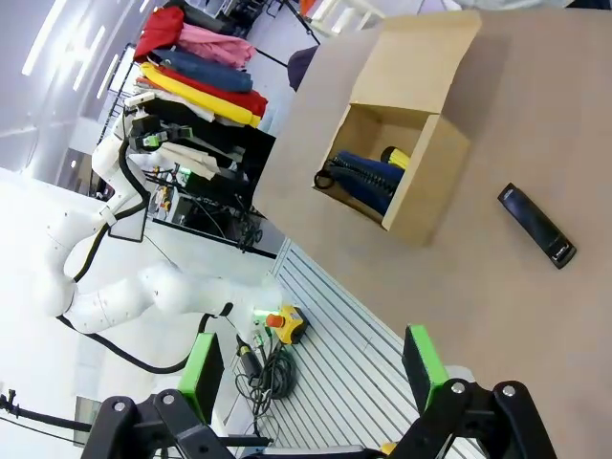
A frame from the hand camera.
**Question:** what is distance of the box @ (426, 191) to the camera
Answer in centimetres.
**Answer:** It's roughly 46.9 centimetres from the lens.

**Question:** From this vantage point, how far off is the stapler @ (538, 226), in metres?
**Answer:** Around 0.319 metres.

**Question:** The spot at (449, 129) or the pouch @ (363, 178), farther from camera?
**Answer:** The pouch @ (363, 178) is deeper.

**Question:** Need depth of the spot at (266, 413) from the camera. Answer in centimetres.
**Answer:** 95.3 centimetres or so.

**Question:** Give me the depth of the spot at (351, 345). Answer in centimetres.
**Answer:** 75.6 centimetres.

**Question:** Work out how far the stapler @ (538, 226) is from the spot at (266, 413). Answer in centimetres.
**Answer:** It's about 91.6 centimetres.

